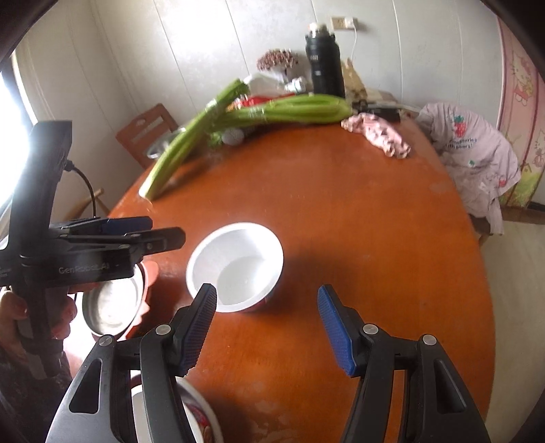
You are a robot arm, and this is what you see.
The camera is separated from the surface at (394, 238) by 0.25m.
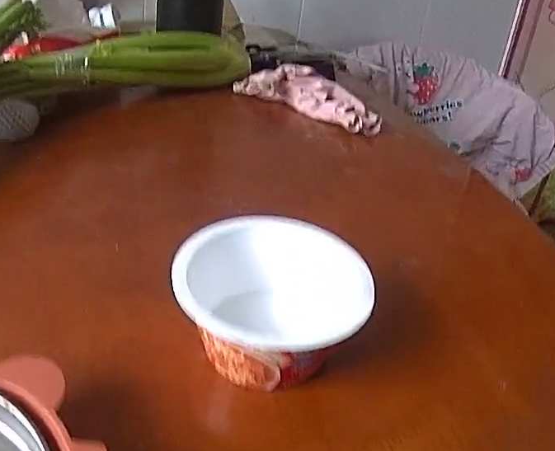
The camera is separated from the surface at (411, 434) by 0.26m.
